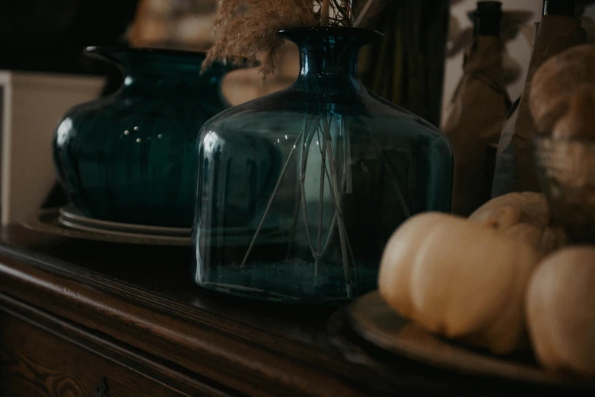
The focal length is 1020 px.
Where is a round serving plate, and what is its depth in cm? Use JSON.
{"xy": [99, 233], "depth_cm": 124.3}
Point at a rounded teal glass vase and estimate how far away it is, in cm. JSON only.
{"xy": [312, 179], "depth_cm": 102.5}
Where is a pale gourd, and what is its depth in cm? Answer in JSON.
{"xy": [459, 280], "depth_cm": 78.7}
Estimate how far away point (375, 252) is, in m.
1.017
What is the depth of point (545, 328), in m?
0.748
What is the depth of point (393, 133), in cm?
99.9
